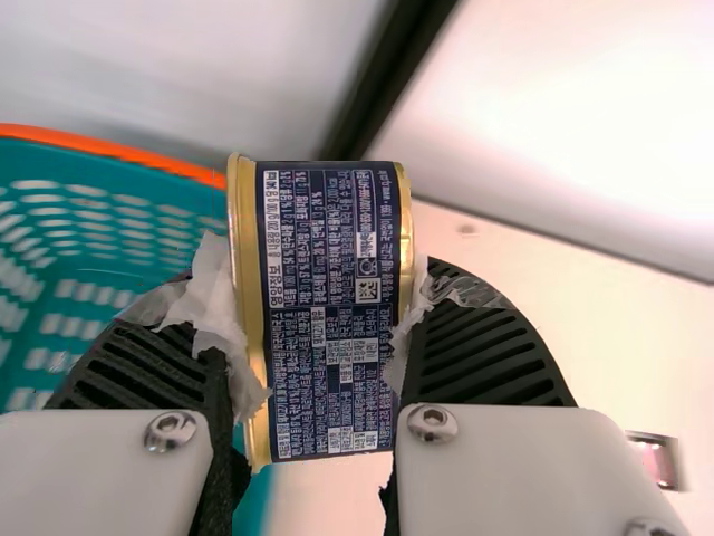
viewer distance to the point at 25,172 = 31.3 centimeters
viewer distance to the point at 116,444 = 6.4 centimeters
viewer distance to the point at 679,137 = 39.1 centimeters
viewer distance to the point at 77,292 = 40.7 centimeters
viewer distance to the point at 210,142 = 45.8 centimeters
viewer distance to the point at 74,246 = 38.9 centimeters
